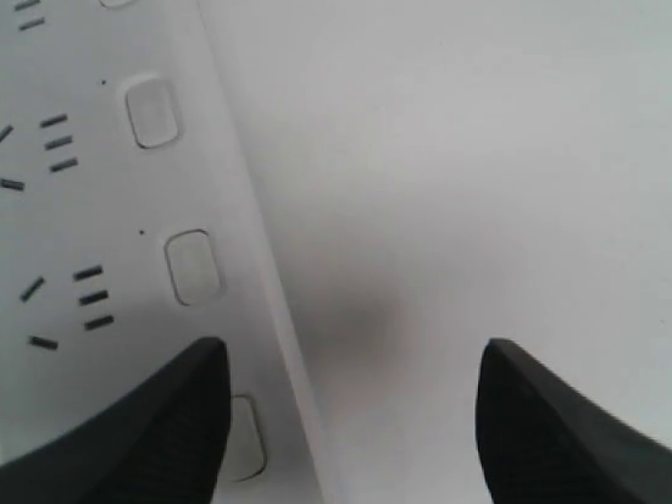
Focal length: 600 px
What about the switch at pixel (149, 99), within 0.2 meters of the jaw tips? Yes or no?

Yes.

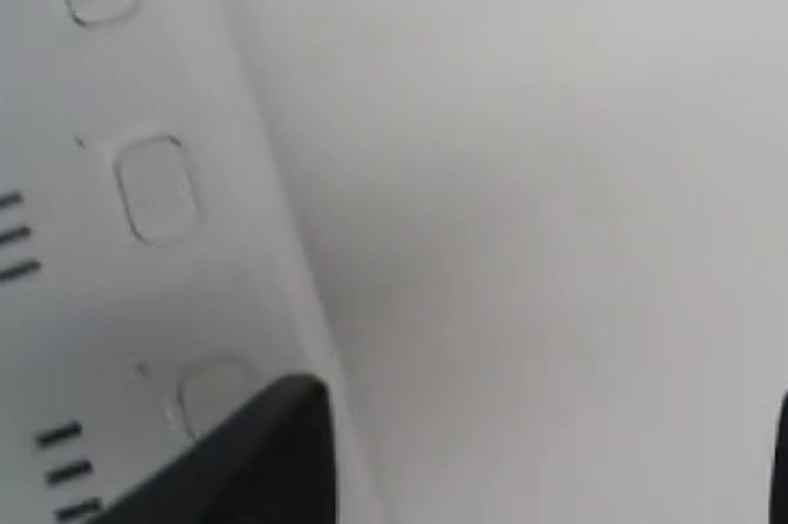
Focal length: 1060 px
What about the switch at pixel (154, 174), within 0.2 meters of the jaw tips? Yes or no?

Yes.

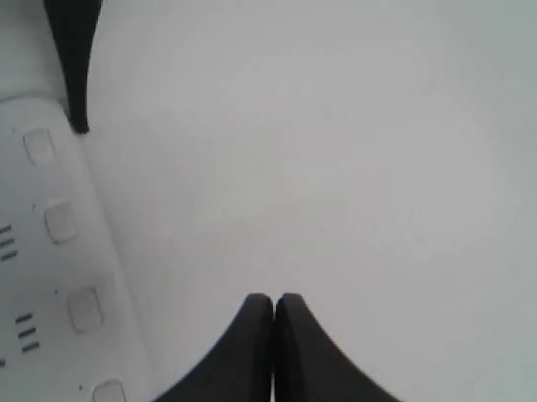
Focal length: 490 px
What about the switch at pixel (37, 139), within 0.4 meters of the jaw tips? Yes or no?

Yes.

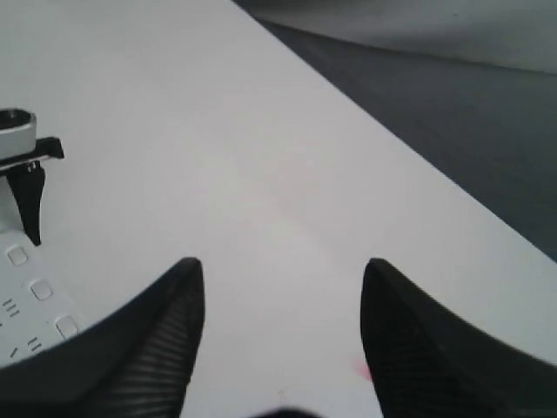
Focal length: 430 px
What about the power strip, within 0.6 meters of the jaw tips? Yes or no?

Yes.

